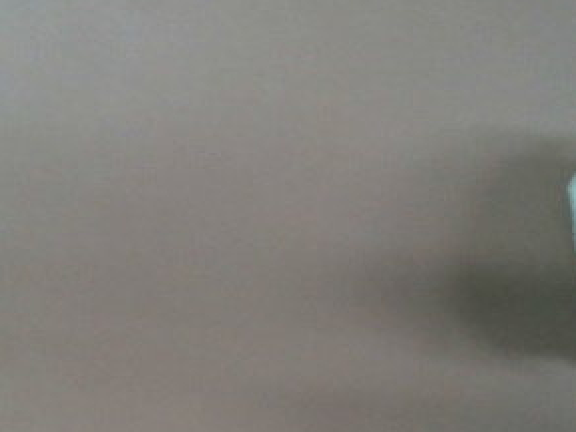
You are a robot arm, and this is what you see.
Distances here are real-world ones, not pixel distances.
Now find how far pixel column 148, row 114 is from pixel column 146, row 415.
approx. 192 millimeters
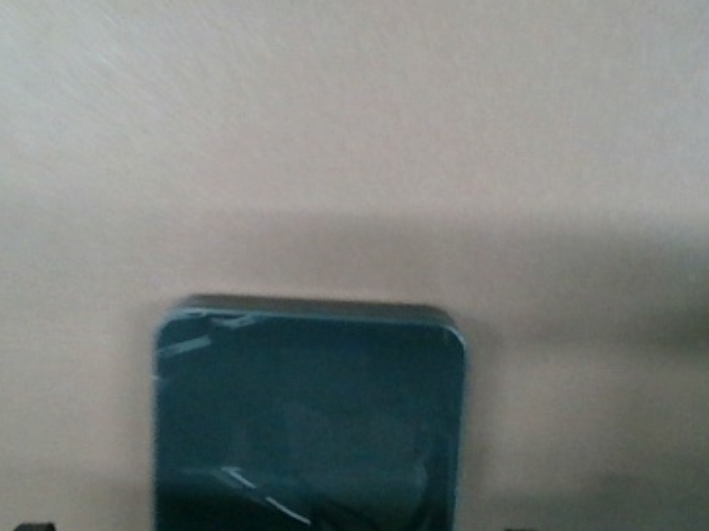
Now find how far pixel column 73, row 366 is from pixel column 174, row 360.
approx. 30 millimeters
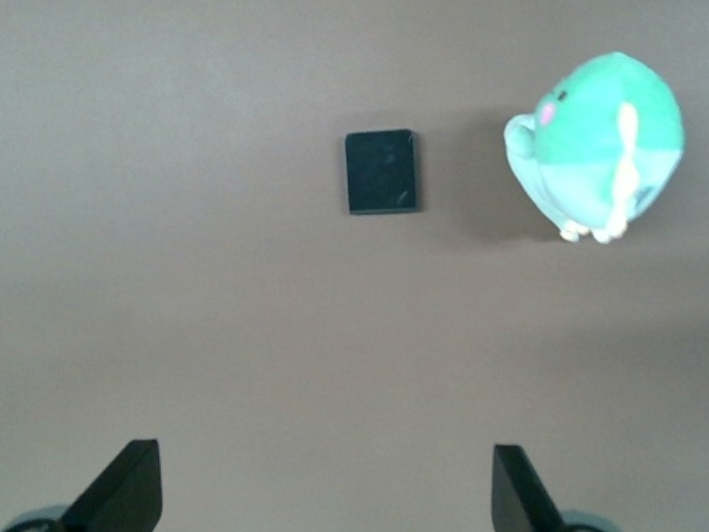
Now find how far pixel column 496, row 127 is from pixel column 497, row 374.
approx. 262 millimeters
